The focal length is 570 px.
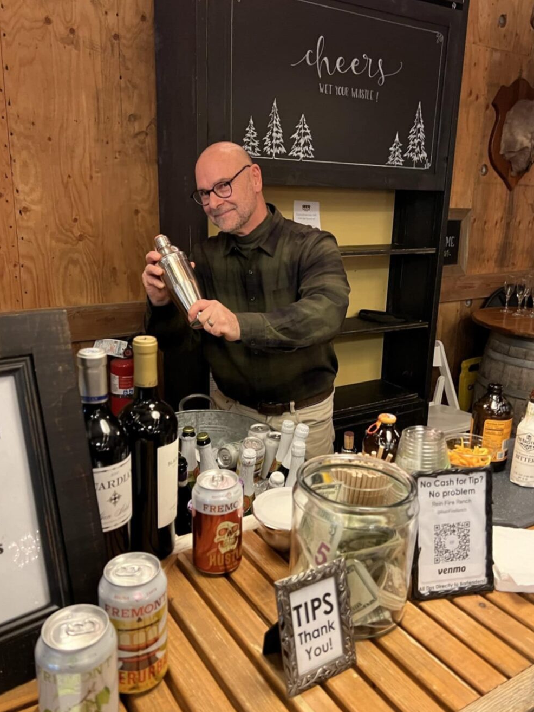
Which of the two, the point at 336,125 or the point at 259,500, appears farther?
the point at 336,125

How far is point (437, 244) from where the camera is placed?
2.87 m

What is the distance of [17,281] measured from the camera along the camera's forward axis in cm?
222

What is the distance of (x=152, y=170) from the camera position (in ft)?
7.81

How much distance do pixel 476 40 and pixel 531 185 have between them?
1020mm

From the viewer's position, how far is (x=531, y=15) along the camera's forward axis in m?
3.24

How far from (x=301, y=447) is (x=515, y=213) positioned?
312cm

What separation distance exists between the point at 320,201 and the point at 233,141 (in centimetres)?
82

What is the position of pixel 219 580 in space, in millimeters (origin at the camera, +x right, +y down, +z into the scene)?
(-75, 354, 903)

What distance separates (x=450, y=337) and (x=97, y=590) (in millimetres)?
3327

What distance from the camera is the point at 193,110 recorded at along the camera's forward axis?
1989 mm

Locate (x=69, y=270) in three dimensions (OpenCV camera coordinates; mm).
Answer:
(-801, -349, 2312)

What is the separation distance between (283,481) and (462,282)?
2.80 m

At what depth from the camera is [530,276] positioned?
353 cm

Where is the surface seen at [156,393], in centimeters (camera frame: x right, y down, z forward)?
(-17, 6, 89)

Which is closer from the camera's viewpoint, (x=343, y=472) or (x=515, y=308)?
(x=343, y=472)

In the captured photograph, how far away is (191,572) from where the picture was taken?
92 centimetres

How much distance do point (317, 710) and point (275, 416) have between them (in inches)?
56.8

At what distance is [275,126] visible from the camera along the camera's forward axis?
2203 millimetres

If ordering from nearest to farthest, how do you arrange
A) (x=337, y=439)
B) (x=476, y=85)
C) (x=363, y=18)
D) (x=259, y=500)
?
(x=259, y=500) → (x=363, y=18) → (x=337, y=439) → (x=476, y=85)

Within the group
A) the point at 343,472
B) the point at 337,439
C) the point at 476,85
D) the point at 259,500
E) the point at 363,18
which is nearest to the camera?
the point at 343,472

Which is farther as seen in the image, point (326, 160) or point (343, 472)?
point (326, 160)

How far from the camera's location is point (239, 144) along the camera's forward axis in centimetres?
211
